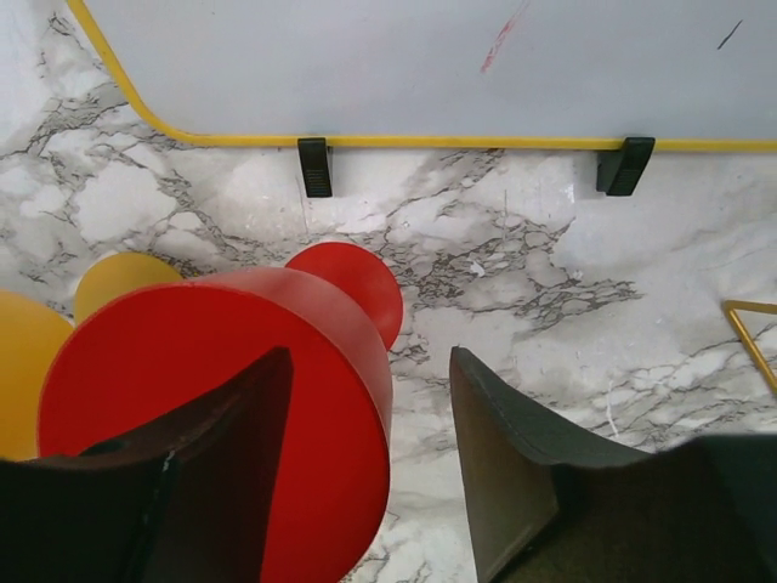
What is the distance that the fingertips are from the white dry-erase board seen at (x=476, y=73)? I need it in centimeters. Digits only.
12.7
